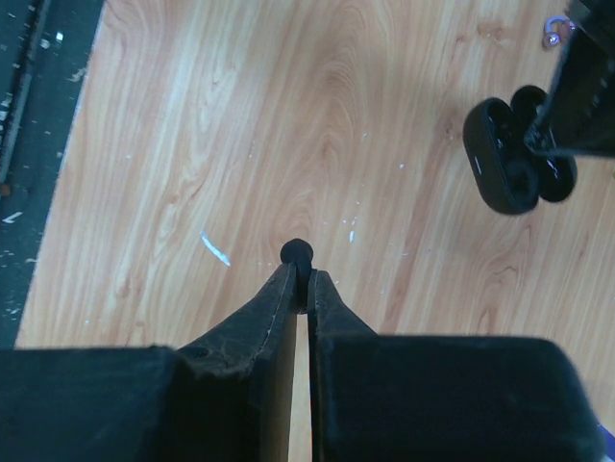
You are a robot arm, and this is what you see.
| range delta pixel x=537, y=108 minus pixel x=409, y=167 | -114 millimeters |
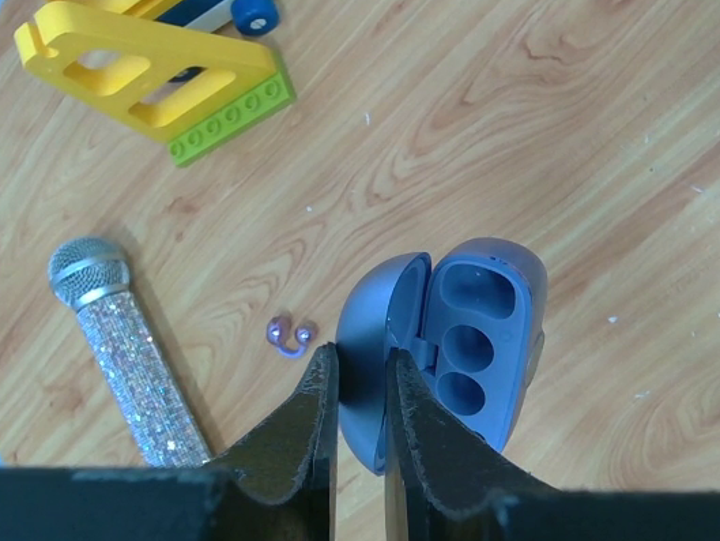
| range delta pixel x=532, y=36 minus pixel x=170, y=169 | -102 millimeters |
